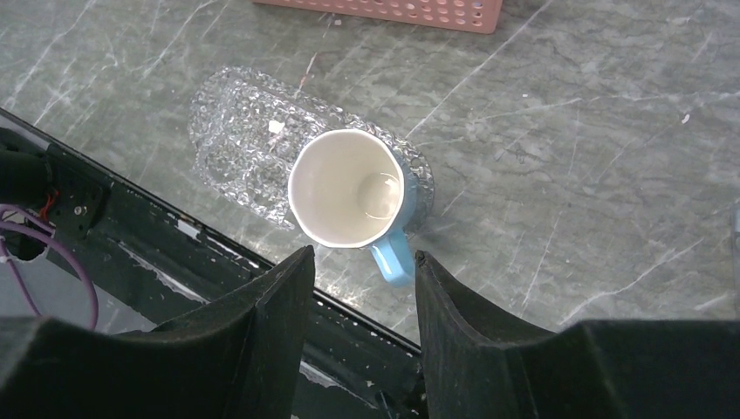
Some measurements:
Let me check the distance from the surface at column 606, row 210 to the surface at column 44, row 184.
1) 342mm 2) 1085mm 3) 609mm
Answer:
3)
How far are the surface at column 211, row 173 and the surface at column 389, row 61 from each other?
1) 913mm 2) 1953mm 3) 427mm 4) 200mm
Answer:
4)
the surface at column 389, row 61 further from lens than the surface at column 606, row 210
1) Yes 2) No
Answer:
1)
How far back from the lens is the surface at column 211, row 173?
1) 323mm 2) 167mm 3) 87mm
Answer:
1)
Quick one: depth of the surface at column 282, row 208?
1) 305mm 2) 39mm 3) 153mm 4) 77mm
Answer:
1)
Under 200mm from the camera, the surface at column 113, row 32?
1) No 2) Yes
Answer:
1)
At what distance from the camera does the surface at column 44, row 184 appear?
1) 449mm 2) 1597mm 3) 846mm
Answer:
1)
Is distance camera to the surface at column 67, row 129 smaller than 200mm?
1) Yes 2) No
Answer:
2)
